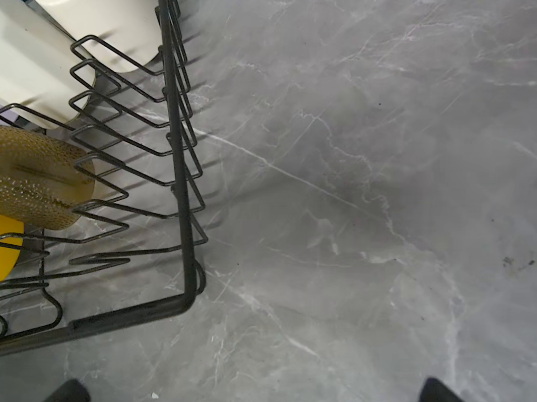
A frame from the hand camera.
Operator: If the robot turns its camera a little to the right, does the dish rack at (116, 105) move toward the middle of the view?
[a] yes [b] no
Robot: [b]
Operator: If someone accidentally deleted half the image and the part of the dish rack at (116, 105) vanished, which half went, left or right?
[a] left [b] right
Robot: [a]
